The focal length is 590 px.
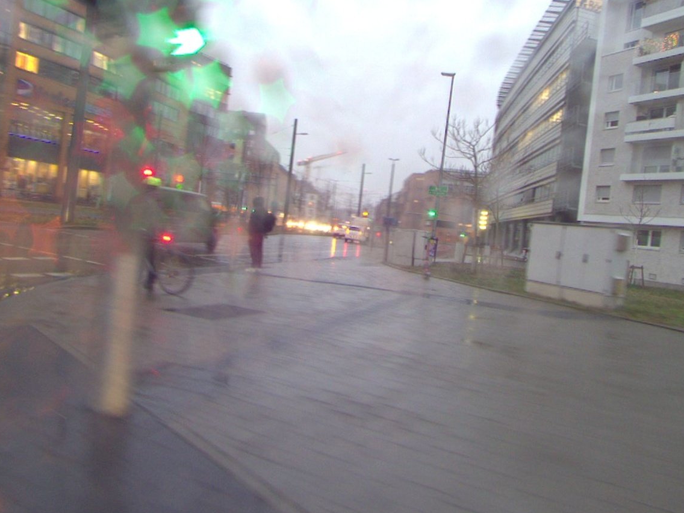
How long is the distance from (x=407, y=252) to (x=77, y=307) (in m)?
16.7

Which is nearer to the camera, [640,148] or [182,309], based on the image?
[182,309]

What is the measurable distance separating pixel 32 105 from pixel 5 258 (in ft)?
208

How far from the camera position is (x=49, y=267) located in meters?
11.5

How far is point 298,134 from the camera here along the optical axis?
51.7 metres

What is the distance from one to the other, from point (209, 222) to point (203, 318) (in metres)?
12.6

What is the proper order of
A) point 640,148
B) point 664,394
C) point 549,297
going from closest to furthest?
point 664,394 → point 549,297 → point 640,148

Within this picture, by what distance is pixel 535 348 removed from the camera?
819 centimetres

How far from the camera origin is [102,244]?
17.6m

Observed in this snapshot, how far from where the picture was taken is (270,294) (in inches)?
425

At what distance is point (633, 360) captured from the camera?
806 cm

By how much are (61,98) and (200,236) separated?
59.1 m

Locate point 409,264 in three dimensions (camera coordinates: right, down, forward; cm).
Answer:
(264, 29, 2337)

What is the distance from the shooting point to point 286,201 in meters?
52.0

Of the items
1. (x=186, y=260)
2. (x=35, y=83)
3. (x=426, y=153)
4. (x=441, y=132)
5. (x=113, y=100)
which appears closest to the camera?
(x=186, y=260)

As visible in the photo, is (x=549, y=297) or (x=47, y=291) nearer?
(x=47, y=291)

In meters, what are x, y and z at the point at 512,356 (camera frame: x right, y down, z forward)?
(2.05, 1.16, 7.29)

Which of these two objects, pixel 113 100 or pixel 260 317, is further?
pixel 113 100

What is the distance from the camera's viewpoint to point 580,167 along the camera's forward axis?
47.8 m

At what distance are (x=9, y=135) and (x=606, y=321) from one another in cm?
6810

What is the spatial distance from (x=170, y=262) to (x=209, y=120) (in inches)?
949

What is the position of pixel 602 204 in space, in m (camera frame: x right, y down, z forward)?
(19.99, -3.89, 46.09)

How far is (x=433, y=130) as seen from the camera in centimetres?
2232
